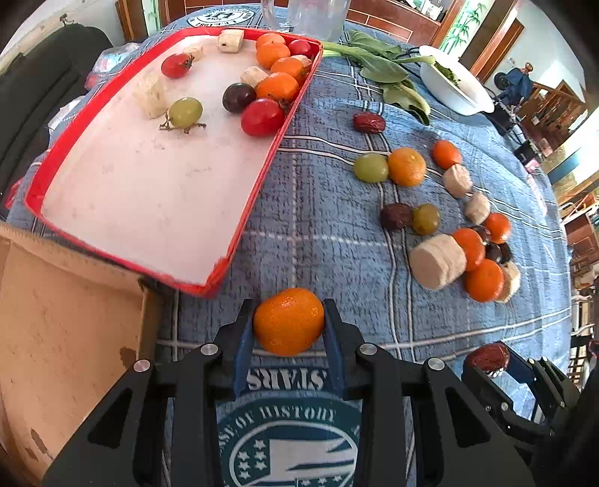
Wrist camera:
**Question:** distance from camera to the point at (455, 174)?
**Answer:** 6.5in

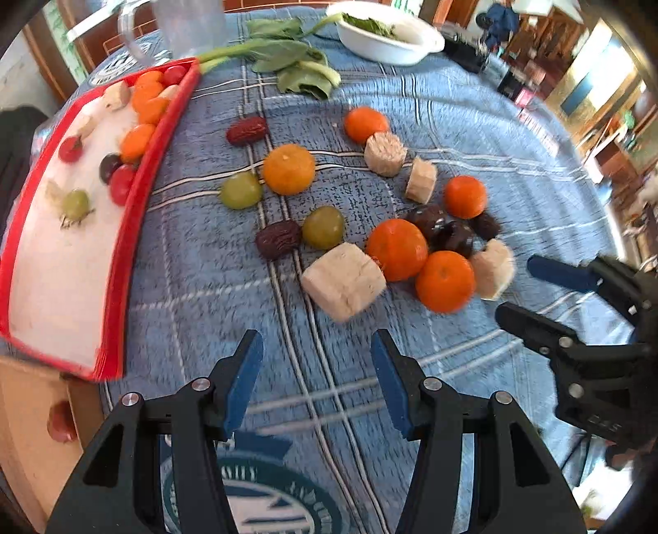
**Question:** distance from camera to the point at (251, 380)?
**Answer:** 3.7in

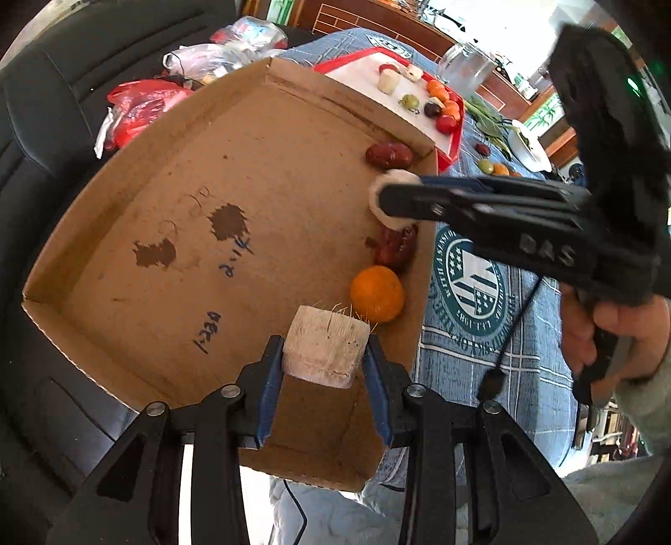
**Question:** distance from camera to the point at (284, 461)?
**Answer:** 3.8in

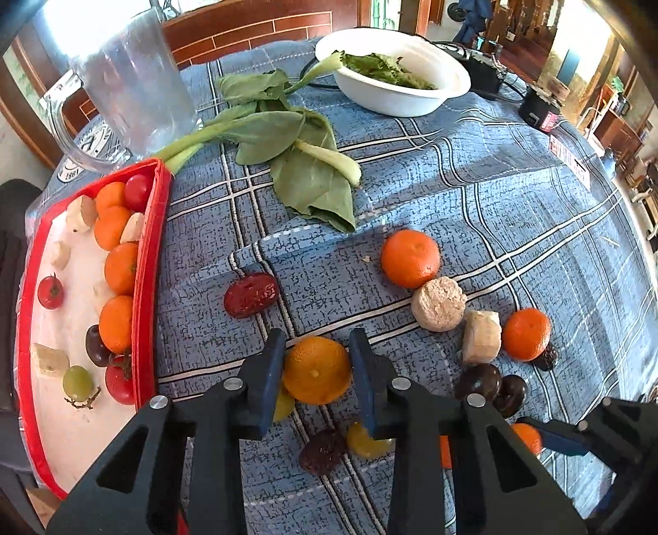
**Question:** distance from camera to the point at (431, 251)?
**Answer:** 5.0in

